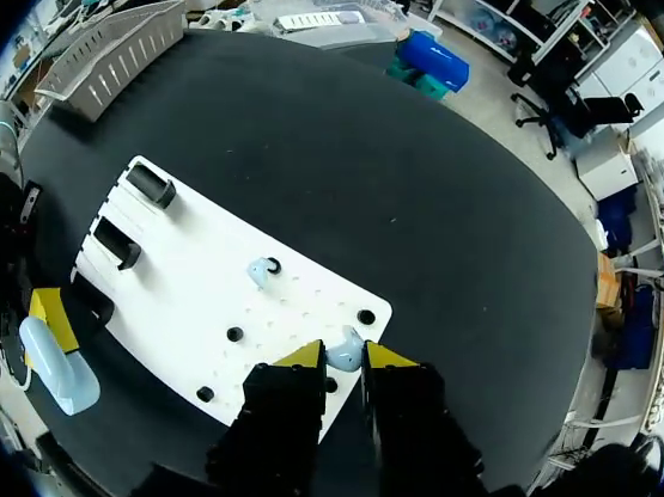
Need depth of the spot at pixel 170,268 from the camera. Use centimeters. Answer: 17.9 cm
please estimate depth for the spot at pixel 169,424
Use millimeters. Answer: 151 mm
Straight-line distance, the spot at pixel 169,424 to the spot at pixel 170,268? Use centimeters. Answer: 14.7 cm
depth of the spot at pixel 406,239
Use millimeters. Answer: 221 mm
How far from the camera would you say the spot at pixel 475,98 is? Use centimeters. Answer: 141.6 cm
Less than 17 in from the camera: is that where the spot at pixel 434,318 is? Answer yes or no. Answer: yes
